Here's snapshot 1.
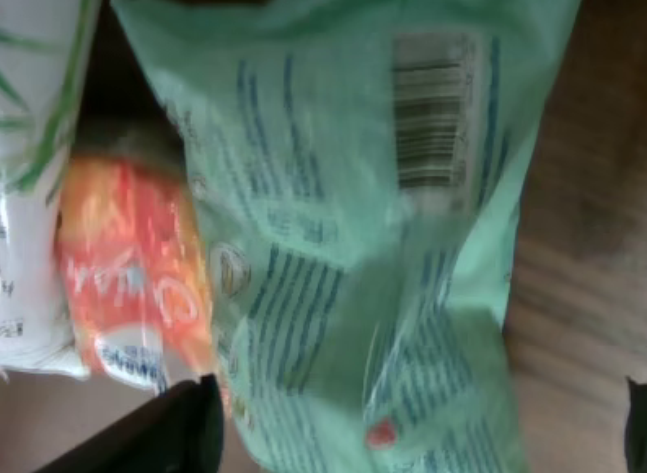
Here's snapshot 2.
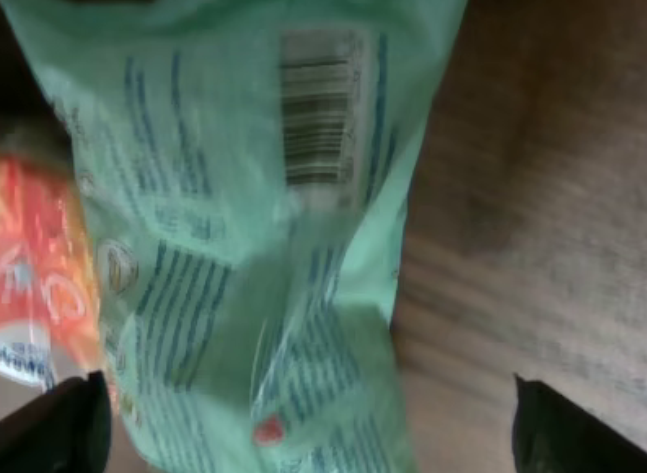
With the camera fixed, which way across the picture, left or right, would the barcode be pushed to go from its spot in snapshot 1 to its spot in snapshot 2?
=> left
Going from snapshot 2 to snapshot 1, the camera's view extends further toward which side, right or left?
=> left
